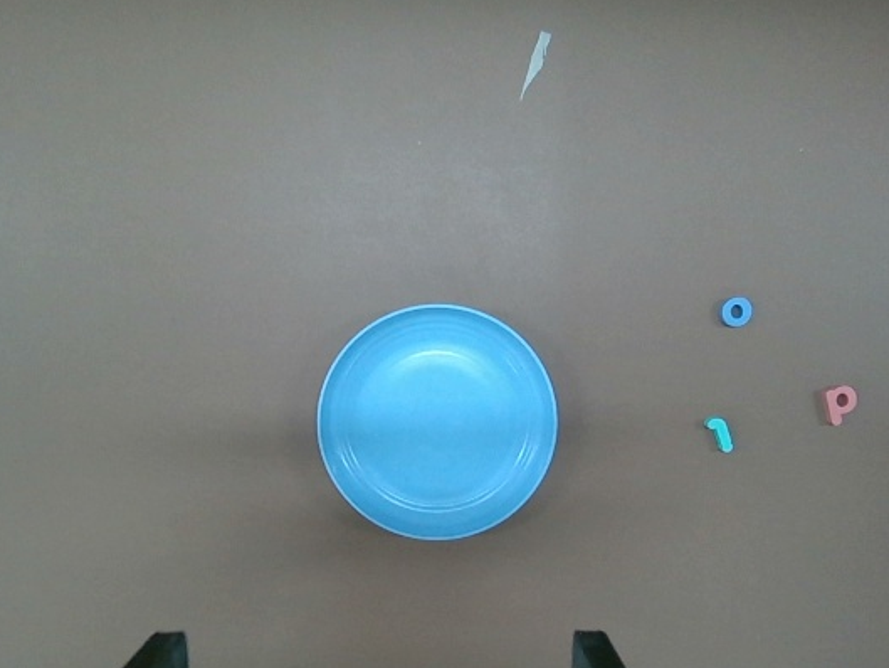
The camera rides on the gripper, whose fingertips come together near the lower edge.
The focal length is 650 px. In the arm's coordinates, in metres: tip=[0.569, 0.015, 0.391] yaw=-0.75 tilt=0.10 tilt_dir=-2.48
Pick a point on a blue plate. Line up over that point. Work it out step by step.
Blue plate: pixel (439, 404)
Spot straight below the gripper: (418, 388)
Offset right in the image ≈ 0.017 m
Offset up in the image ≈ -0.014 m
Image right, in the arm's axes = (cos(yaw), sin(yaw)) = (cos(-0.75), sin(-0.75)) = (0.732, -0.682)
Image up, in the arm's axes = (-sin(yaw), cos(yaw)) = (0.682, 0.732)
Move = offset right × image right + offset up × image up = 0.017 × (0.732, -0.682) + (-0.014) × (0.682, 0.732) = (0.003, -0.022) m
Target = tip + move = (0.569, 0.015) + (0.003, -0.022) = (0.572, -0.007) m
Distance to move = √(0.003² + (-0.022)²) = 0.022 m
Lined up to begin with (within 0.02 m)? 0.022 ≥ 0.02, so no
